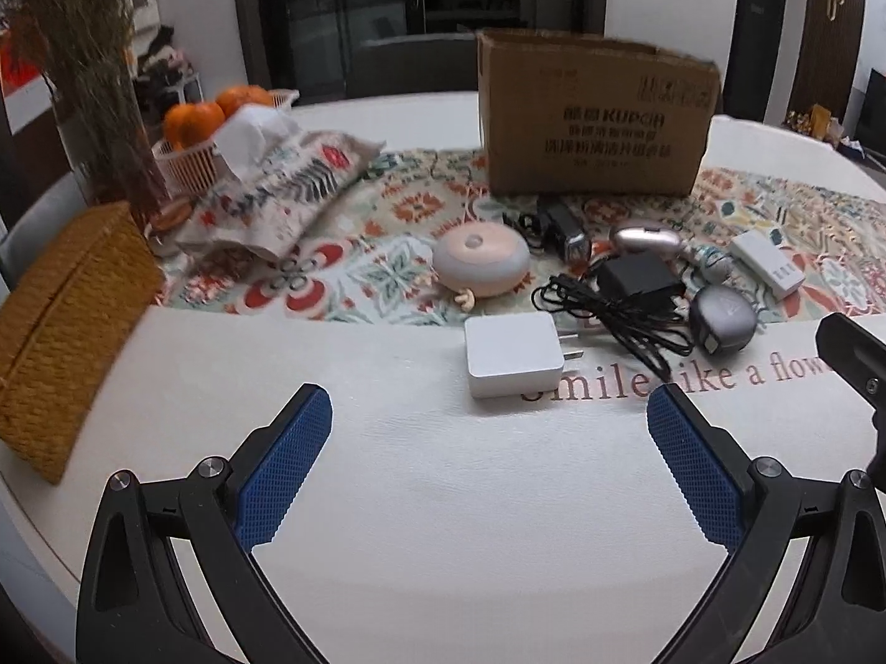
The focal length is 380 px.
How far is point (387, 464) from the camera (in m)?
0.183
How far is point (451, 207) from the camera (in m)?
0.362
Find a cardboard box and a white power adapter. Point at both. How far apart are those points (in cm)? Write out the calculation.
Cardboard box: pixel (574, 112), depth ~ 31.3 cm
White power adapter: pixel (516, 354), depth ~ 21.0 cm
Difference in the image plane ~ 19.9 cm
Depth difference = 31.3 - 21.0 = 10.3 cm
Straight-line distance = sqrt(difference in the image plane**2 + depth difference**2) = sqrt(19.9**2 + 10.3**2) = 22.4 cm
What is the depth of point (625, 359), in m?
0.232
